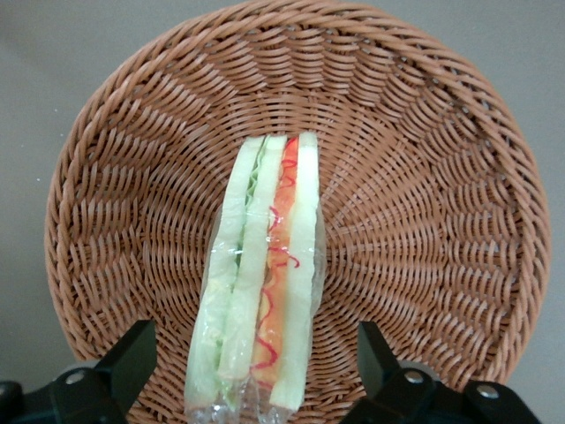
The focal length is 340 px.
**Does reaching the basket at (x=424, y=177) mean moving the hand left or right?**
I'm going with right.

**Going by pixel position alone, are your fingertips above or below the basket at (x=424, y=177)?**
The fingertips appear below the basket at (x=424, y=177) in the picture.

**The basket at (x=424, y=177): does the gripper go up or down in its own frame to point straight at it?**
Move the gripper up.

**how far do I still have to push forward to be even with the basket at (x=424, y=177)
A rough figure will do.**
8 centimeters in the pointing direction.

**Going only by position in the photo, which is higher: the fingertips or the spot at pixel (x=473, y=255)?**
In the photo, the spot at pixel (x=473, y=255) appears higher than the fingertips.

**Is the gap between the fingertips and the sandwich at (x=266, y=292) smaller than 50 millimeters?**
Yes

